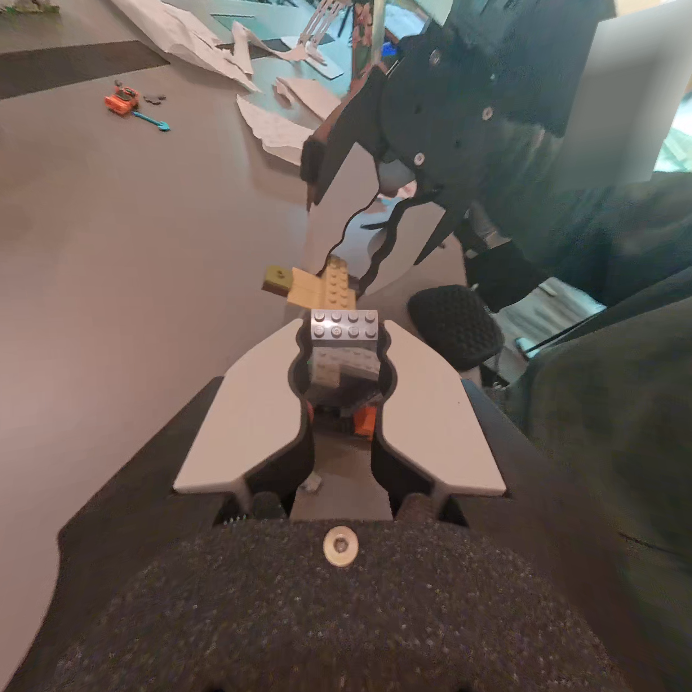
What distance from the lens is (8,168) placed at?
8.81 inches

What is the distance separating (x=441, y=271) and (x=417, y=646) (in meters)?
0.525

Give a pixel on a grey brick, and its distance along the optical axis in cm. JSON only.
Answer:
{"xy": [345, 325], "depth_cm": 13.8}

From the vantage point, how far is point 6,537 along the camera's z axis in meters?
0.134

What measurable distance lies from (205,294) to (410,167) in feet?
0.621

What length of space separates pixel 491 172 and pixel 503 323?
7.496 ft

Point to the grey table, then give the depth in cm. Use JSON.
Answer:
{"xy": [112, 262], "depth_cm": 22.7}

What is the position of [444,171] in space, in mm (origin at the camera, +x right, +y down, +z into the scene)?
(59, -105, 174)

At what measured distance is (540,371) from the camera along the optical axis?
331 millimetres

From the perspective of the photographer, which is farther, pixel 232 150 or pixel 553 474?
pixel 232 150

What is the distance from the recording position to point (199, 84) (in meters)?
0.433

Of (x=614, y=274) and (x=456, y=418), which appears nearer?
(x=456, y=418)

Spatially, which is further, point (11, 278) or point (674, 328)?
point (674, 328)

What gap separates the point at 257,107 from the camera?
0.475m

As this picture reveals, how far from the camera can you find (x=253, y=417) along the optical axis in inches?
3.06

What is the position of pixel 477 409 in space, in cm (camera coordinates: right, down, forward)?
(3.7, 1.8, 8.2)

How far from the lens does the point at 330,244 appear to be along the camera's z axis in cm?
19.0

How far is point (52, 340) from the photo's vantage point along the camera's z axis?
182 mm

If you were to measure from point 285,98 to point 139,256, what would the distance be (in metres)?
0.565
